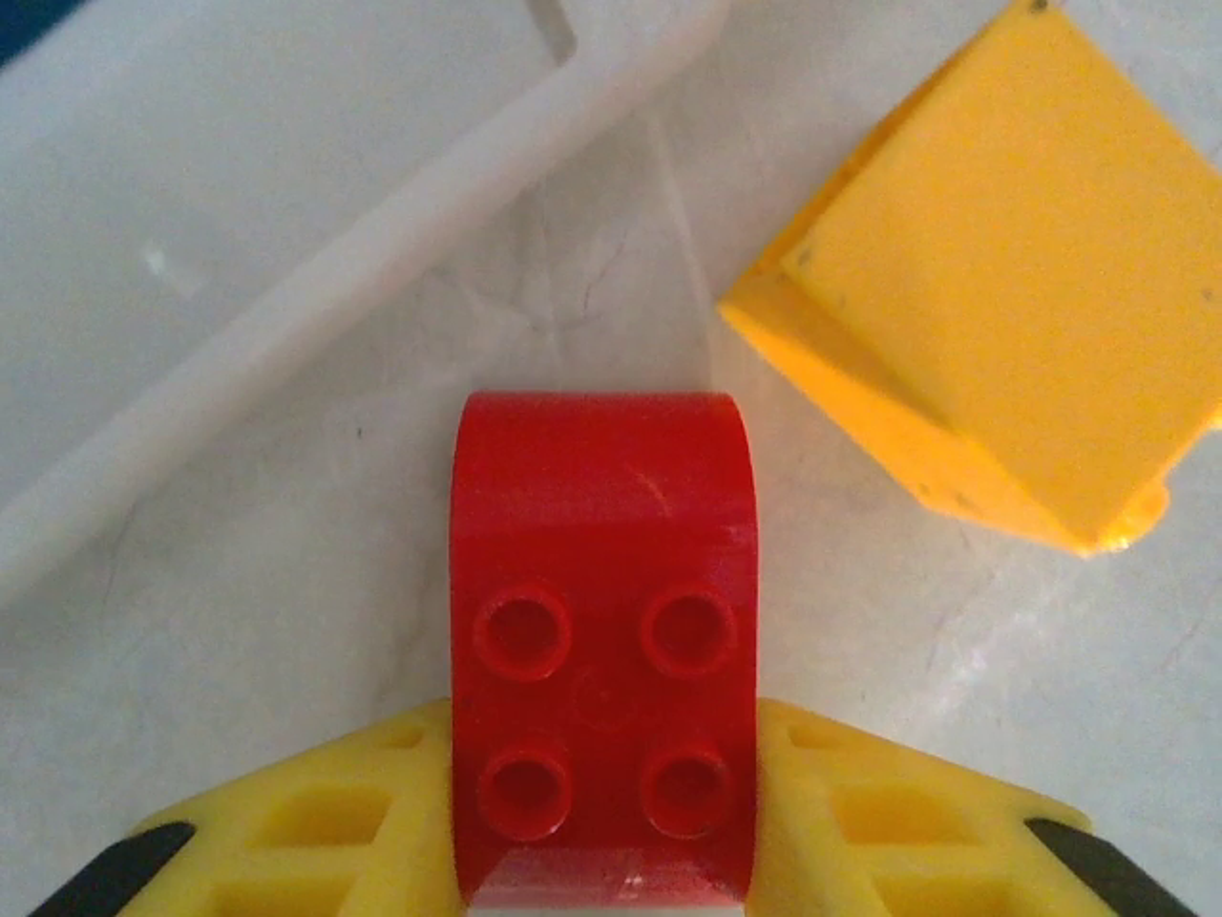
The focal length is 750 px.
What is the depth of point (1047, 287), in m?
0.064
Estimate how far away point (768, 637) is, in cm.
9.8
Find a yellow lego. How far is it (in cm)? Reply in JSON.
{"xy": [990, 297], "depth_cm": 6.4}
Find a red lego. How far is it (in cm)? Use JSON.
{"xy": [604, 539], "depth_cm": 7.4}
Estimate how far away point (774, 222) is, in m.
0.093
